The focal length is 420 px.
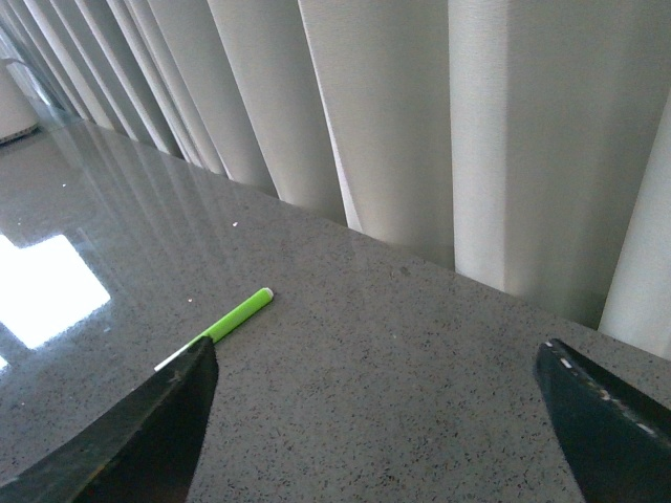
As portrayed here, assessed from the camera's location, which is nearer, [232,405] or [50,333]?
[232,405]

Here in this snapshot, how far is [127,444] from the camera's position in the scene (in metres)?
0.065

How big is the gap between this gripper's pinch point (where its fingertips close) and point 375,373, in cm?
26.0

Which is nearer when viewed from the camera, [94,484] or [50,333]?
[94,484]

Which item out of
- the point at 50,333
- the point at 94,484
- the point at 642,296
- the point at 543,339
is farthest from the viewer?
the point at 50,333

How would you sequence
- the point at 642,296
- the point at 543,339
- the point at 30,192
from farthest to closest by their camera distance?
1. the point at 30,192
2. the point at 543,339
3. the point at 642,296

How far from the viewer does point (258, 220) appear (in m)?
0.577

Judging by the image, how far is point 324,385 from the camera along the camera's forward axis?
0.348 metres

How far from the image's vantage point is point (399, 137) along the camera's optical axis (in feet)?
1.321

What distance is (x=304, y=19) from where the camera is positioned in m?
0.342

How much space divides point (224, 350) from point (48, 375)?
19.3 centimetres

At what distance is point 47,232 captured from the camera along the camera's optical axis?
700mm

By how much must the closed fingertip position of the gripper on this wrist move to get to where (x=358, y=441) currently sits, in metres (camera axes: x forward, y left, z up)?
(0.204, -0.008, -0.113)

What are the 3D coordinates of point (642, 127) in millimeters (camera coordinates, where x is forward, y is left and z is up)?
(275, -204, 86)

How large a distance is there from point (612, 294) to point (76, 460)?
1.220 ft

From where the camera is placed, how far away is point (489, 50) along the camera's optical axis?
0.844 feet

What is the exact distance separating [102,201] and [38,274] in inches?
7.81

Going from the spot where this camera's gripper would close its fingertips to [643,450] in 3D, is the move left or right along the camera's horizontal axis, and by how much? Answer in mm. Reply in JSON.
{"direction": "right", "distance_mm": 43}

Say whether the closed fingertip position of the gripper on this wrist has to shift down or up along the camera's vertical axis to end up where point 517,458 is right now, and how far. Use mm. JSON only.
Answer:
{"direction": "down", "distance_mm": 111}

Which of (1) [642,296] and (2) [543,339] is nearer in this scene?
(1) [642,296]

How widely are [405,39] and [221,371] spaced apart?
1.072 feet

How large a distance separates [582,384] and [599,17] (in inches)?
10.45

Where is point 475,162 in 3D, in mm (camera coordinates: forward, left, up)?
(321, -108, 72)

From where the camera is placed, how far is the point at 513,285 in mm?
388

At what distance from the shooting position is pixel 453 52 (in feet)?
0.926

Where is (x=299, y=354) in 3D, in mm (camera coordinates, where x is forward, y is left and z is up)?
(379, 33, -89)
